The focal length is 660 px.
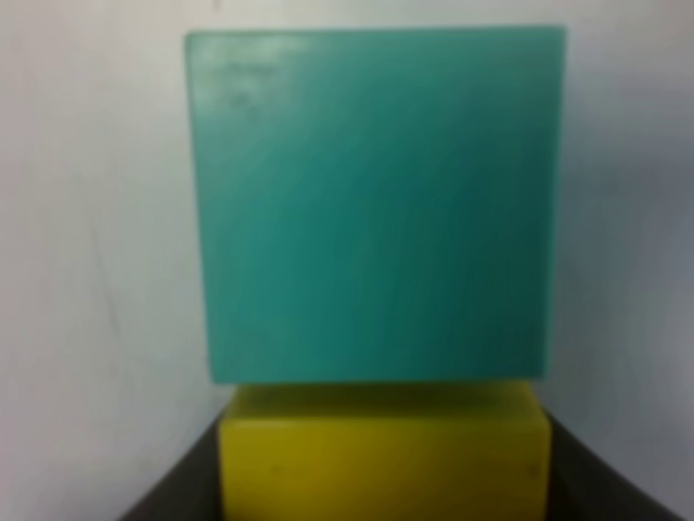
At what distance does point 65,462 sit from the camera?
12.2 centimetres

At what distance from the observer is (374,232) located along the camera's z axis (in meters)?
0.083

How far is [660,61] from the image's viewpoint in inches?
4.13

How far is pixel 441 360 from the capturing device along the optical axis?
0.087 meters

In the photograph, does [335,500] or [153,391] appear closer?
[335,500]

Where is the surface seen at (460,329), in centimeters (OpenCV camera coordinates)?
(1.4, 0.9, 8.6)

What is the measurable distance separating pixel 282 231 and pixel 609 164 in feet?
0.191

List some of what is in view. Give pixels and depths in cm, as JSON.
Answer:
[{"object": "teal block", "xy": [374, 207], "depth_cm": 8.3}, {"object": "yellow block", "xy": [382, 449], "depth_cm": 9.2}]

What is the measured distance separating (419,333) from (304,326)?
0.59 inches

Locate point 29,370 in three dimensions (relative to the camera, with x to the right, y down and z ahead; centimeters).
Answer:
(-5.6, 1.9, 11.8)

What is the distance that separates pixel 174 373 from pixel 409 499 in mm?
48

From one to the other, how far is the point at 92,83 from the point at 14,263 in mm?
33

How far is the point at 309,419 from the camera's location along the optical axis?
0.092 m

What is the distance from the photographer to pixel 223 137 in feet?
0.265

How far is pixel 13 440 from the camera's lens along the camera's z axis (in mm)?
121

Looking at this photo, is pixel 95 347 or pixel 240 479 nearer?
pixel 240 479

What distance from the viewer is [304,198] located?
82mm
